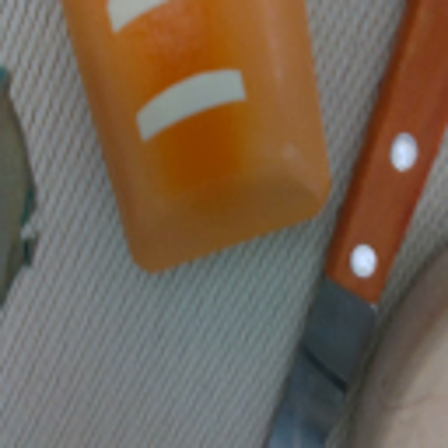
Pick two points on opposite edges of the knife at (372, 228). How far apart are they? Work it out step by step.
True size ≈ 1.5 cm
Opposite edges: (342, 219), (402, 238)
Size in the image = √((402 - 342)² + (238 - 219)²) = 63 px
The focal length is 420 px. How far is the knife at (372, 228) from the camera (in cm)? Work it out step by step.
Distance from the camera = focal length · true size / size in the image = 420 · 1.5 / 63 = 10.0 cm
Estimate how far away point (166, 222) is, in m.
0.091
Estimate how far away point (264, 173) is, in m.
0.087
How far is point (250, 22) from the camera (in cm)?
8.3
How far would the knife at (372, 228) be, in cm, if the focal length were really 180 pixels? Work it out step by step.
Distance from the camera = focal length · true size / size in the image = 180 · 1.5 / 63 = 4.3 cm
